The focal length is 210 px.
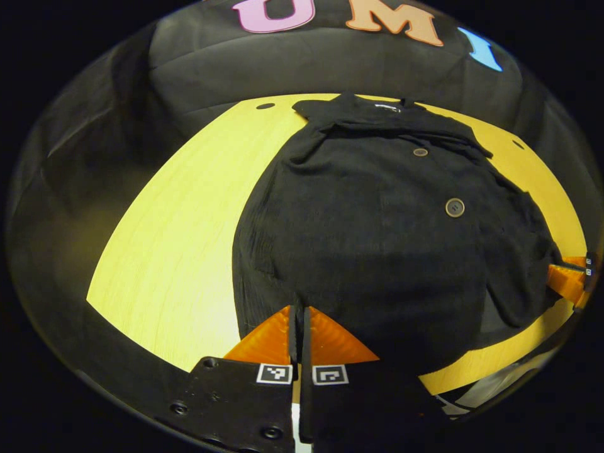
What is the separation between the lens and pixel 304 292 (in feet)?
0.488

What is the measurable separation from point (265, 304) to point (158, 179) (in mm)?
347

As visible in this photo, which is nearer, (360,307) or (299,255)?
(360,307)

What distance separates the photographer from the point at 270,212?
19.9cm

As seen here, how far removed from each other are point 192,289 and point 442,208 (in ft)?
0.897

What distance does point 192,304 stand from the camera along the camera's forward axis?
156 mm

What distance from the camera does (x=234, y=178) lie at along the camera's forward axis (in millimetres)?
260

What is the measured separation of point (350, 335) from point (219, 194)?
23.4cm

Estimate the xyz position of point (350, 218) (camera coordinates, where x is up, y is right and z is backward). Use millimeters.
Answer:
(8, 45, -183)

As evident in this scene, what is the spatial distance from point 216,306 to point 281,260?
7.7cm

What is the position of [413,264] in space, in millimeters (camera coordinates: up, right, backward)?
(-36, 92, -145)

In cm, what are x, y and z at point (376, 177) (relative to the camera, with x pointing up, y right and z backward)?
(6.4, 8.5, -21.0)

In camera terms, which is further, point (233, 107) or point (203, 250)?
point (233, 107)

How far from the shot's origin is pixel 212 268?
0.583ft

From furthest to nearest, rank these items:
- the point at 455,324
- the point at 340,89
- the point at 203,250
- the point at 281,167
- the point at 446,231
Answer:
the point at 340,89, the point at 281,167, the point at 203,250, the point at 446,231, the point at 455,324

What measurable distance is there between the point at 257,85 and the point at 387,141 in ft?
1.832

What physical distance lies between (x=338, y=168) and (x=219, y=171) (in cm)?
18.1

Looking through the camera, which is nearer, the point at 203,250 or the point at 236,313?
the point at 236,313

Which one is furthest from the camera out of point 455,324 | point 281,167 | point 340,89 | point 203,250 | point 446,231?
point 340,89

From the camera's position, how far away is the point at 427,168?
204mm

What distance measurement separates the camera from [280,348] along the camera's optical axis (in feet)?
0.270

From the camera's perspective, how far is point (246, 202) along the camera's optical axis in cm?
20.9

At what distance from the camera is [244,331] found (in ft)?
0.432
